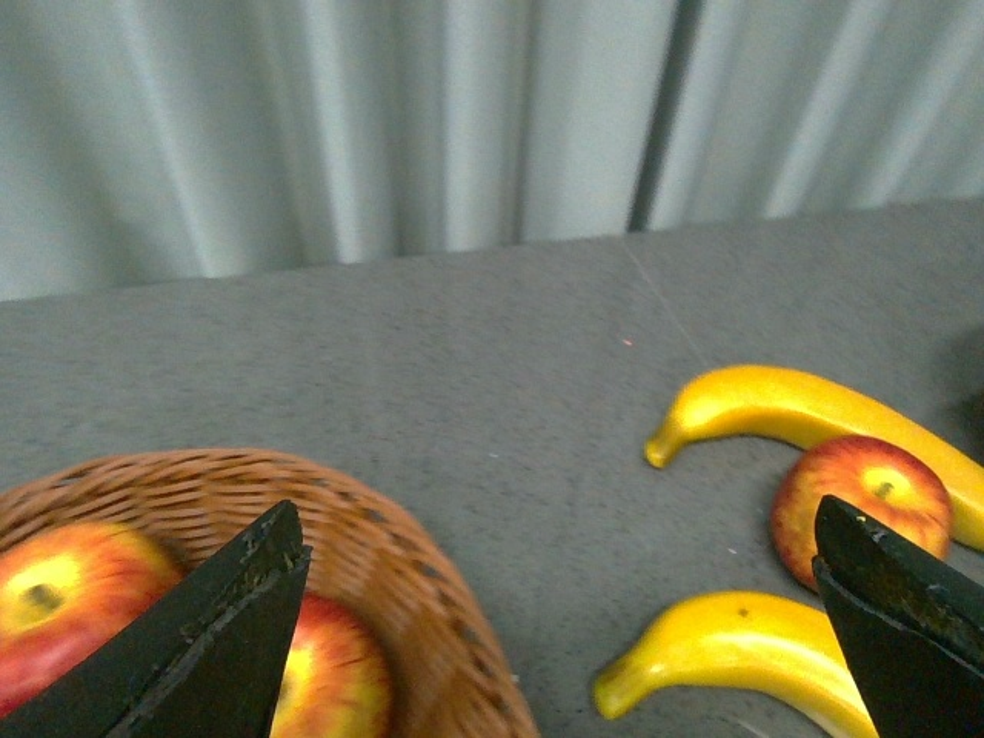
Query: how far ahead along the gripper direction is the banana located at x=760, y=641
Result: Along the tool axis, the banana located at x=760, y=641 sits beyond the tool tip by 8.2 centimeters.
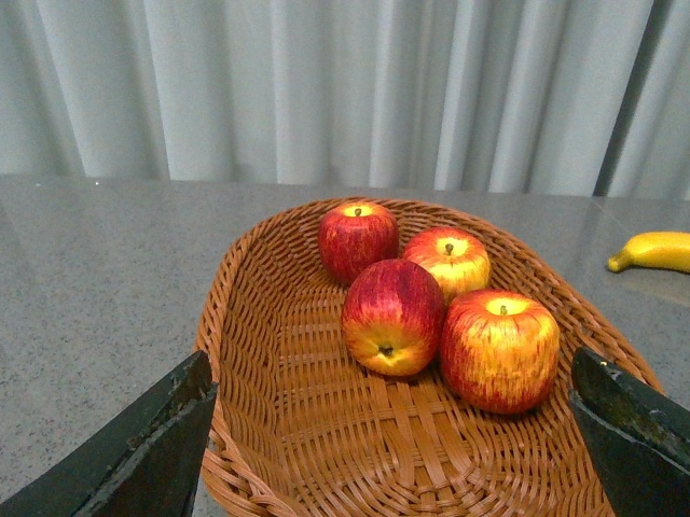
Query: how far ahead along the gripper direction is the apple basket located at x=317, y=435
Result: Along the tool axis, the apple basket located at x=317, y=435 sits beyond the tool tip by 8.6 centimeters.
